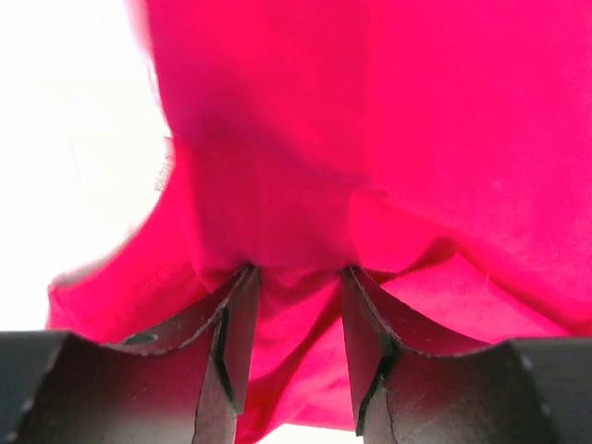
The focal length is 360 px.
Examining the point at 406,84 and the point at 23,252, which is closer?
the point at 406,84

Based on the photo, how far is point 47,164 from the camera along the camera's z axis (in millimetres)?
116

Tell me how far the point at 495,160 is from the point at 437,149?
2.1 centimetres

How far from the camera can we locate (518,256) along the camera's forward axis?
136 millimetres

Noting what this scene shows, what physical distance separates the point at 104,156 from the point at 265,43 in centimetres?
6.3

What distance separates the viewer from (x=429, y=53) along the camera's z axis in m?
0.106

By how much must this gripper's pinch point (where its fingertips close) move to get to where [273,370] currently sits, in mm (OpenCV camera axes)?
(-11, 49, 17)

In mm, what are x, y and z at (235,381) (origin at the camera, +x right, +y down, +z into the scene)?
(-18, 43, 99)

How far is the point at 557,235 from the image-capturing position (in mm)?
135

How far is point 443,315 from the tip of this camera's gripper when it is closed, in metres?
0.065

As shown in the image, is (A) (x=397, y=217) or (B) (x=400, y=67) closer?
(B) (x=400, y=67)

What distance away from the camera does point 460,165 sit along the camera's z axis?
0.123 meters

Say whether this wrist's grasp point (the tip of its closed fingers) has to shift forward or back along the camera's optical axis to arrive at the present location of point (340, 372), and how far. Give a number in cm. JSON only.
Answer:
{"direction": "forward", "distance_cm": 2.1}

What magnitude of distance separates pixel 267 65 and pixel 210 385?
86mm

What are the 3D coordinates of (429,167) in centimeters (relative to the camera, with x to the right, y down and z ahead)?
(4.3, -1.9, 12.2)

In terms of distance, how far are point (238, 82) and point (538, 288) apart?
13.8cm

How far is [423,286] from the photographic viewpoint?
0.143 m

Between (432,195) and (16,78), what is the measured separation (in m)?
0.133

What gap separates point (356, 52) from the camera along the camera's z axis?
105 millimetres

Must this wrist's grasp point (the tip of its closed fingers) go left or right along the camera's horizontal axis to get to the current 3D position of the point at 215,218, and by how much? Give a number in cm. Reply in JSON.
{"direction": "left", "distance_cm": 2.9}

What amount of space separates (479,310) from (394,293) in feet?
0.128

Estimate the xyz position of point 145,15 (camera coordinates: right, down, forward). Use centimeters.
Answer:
(-4.2, -5.6, 9.7)

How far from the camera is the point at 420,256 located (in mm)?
140

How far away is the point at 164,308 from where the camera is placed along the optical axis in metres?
0.145

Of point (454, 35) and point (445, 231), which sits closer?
point (454, 35)
